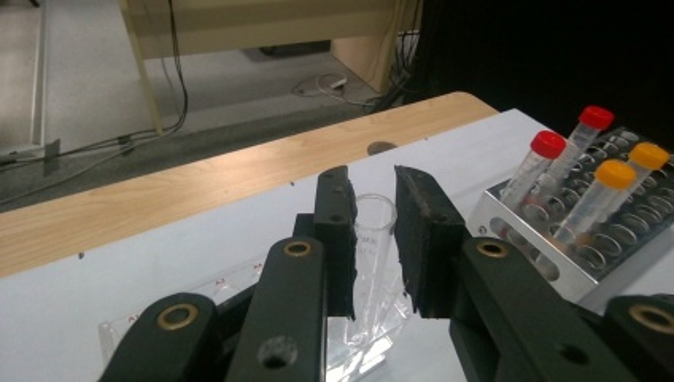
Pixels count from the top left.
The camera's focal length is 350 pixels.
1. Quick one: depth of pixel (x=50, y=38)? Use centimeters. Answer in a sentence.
It's 207 centimetres away.
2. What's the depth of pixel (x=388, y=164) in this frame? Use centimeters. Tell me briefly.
Maybe 42 centimetres.
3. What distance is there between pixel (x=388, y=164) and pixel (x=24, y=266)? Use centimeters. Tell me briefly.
37 centimetres or so.
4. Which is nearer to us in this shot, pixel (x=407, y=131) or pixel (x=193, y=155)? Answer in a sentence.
Pretty sure it's pixel (x=407, y=131).
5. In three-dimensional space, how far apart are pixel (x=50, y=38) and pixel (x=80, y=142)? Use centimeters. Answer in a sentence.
The distance is about 116 centimetres.
